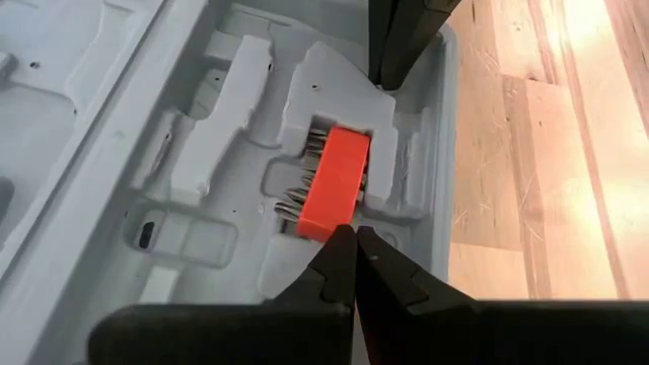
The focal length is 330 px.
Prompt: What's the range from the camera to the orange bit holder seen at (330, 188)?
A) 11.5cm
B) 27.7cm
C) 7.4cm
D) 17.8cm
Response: A) 11.5cm

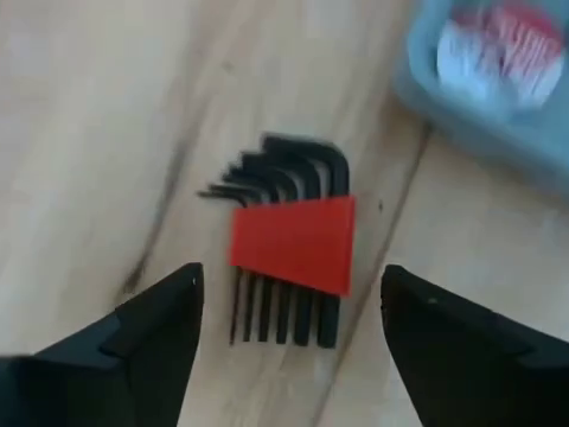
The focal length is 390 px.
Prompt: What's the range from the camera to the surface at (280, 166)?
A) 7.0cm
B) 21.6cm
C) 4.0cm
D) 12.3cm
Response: D) 12.3cm

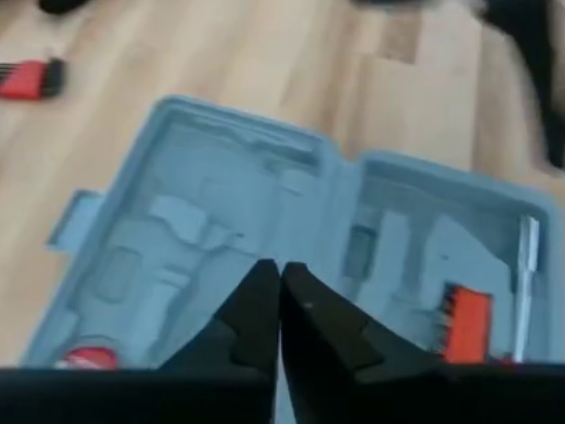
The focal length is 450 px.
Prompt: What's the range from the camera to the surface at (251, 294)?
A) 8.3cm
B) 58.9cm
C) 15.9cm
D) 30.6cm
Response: A) 8.3cm

